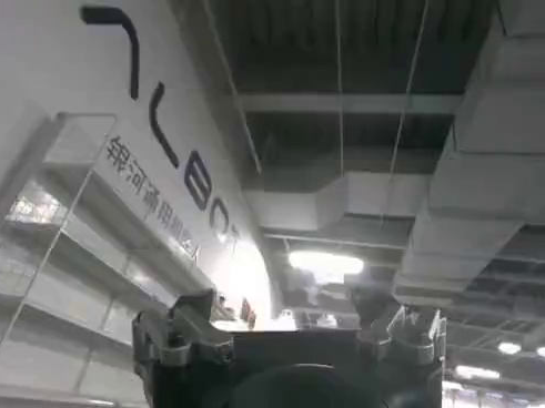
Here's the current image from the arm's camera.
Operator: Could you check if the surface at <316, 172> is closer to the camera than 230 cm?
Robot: no
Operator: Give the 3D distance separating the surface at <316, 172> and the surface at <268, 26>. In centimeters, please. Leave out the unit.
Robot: 204
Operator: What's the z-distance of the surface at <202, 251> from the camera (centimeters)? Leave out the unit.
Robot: 416
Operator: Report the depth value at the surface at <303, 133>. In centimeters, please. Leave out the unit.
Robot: 536
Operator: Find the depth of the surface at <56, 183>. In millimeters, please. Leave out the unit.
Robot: 1936
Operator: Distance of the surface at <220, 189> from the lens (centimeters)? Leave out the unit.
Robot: 461
